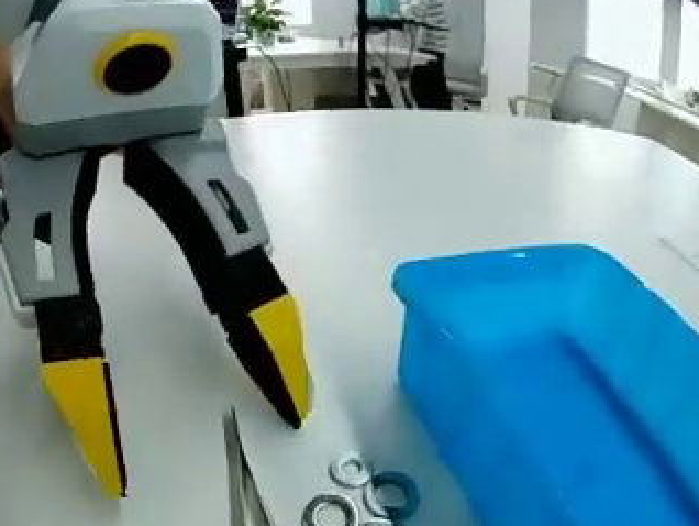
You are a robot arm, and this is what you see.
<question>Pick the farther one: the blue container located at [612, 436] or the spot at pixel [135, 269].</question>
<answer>The spot at pixel [135, 269]</answer>
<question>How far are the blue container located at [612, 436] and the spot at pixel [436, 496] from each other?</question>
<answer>Roughly 9.1 cm</answer>
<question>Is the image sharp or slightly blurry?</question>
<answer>Slightly blurry</answer>
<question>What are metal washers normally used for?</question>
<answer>They spread the load under a bolt head or nut.</answer>
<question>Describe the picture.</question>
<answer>A gripper with yellow-tipped fingers is over a white table holding some metal rings, a thin metal tool and an open blue bin, with office furniture behind.</answer>
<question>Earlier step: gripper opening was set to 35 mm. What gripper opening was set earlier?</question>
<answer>35 mm</answer>
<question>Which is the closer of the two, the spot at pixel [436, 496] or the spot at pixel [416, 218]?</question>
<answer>The spot at pixel [436, 496]</answer>
